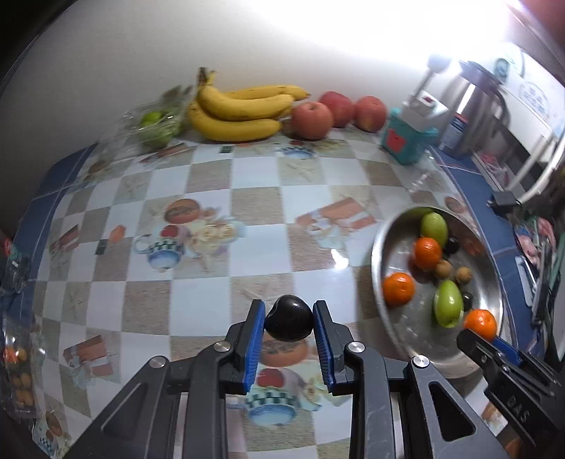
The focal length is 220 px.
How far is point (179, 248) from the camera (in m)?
0.232
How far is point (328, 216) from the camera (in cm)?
26.6
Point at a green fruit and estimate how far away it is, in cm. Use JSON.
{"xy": [448, 302], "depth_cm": 18.6}
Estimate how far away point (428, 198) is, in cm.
30.2
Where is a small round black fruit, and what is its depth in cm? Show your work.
Pixel: (289, 321)
Edge pixels: (279, 340), (303, 300)
Span in the image = sqrt((303 - 279)^2 + (340 - 300)^2) = 47 px
True span ≈ 2.5 cm
Depth = focal length * true span / span in the image = 220 * 2.5 / 47 = 11.7 cm
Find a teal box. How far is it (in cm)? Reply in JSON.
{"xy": [405, 144], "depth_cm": 30.5}
